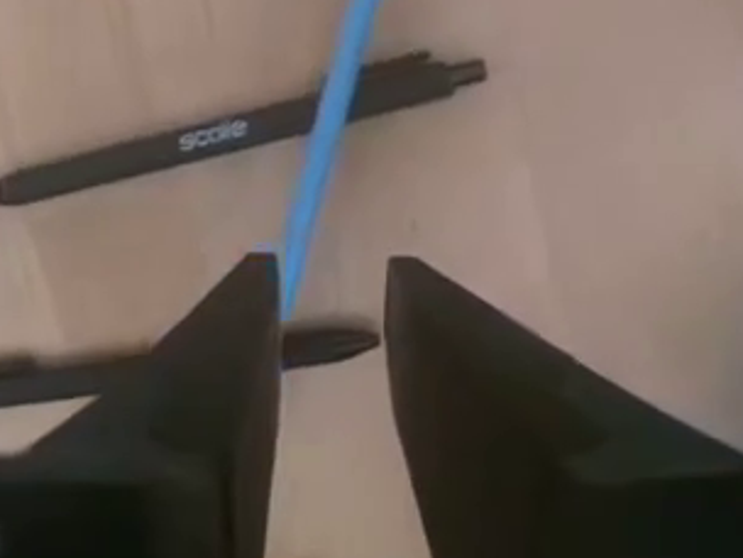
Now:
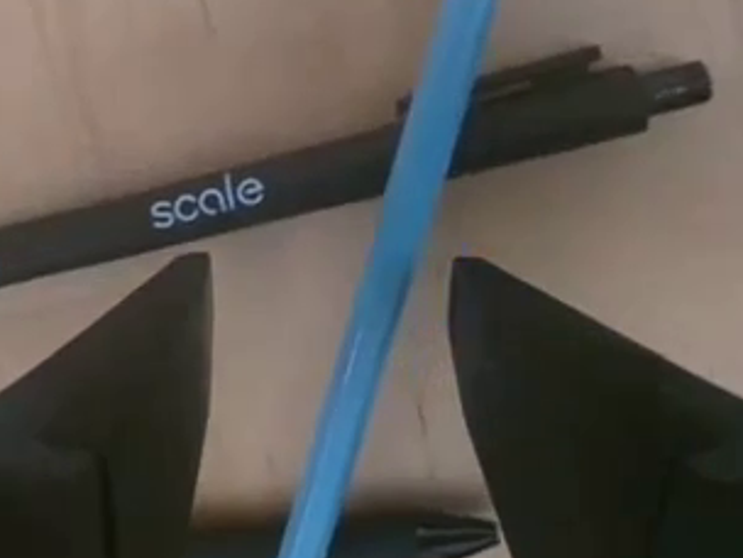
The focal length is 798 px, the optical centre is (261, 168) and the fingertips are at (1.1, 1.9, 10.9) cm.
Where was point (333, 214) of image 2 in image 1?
[283, 144]
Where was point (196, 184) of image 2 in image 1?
[207, 124]
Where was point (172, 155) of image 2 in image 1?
[190, 109]
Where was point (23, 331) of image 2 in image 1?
[94, 220]
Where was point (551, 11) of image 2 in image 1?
[402, 30]
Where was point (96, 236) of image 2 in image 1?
[144, 157]
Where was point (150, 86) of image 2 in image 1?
[178, 68]
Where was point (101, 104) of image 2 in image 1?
[148, 79]
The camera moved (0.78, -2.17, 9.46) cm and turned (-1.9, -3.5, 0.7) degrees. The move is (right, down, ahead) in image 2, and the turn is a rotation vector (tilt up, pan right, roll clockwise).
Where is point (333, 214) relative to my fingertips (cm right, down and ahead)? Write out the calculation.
In image 1: (283, 144)
Lens distortion: small
With the camera's turn undone = (283, 144) rotated by (1.9, 3.5, -0.7) degrees = (332, 117)
Parallax in y = 117 - 214 = -97 px
Pixels from centre = 117 - 168 = -51 px
Depth = (focal length * move down - pixels from centre * move ahead) / parallax = (798 * (-2.17) - (-51) * 9.46) / (-97) = (-1731.66 - (-482.46)) / (-97) = -1249.2 / (-97) = 12.9 cm
Right of the camera = (x - centre x) * depth / focal length = (333 - 261) * 12.9 / 798 = 1.2 cm
Down from the camera = (y - centre y) * depth / focal length = (214 - 168) * 12.9 / 798 = 0.7 cm
Offset = (right, down, depth) - fingertips = (1.2, 0.7, 12.9) - (1.1, 1.9, 10.9) = (0.1, -1.2, 2.0) cm
If I closed now, would that point be between the fingertips? no
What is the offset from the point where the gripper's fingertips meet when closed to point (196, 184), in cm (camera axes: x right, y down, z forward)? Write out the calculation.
In image 1: (207, 124)
Lens distortion: small
With the camera's turn undone = (207, 124) rotated by (1.9, 3.5, -0.7) degrees = (255, 98)
Parallax in y = 98 - 184 = -86 px
Pixels from centre = 98 - 168 = -70 px
Depth = (focal length * move down - pixels from centre * move ahead) / parallax = (798 * (-2.17) - (-70) * 9.46) / (-86) = (-1731.66 - (-662.2)) / (-86) = -1069.46 / (-86) = 12.4 cm
Right of the camera = (x - centre x) * depth / focal length = (196 - 261) * 12.4 / 798 = -1.0 cm
Down from the camera = (y - centre y) * depth / focal length = (184 - 168) * 12.4 / 798 = 0.2 cm
Offset = (right, down, depth) - fingertips = (-1.0, 0.2, 12.4) - (1.1, 1.9, 10.9) = (-2.1, -1.7, 1.5) cm
If I closed now, would that point be between the fingertips? no
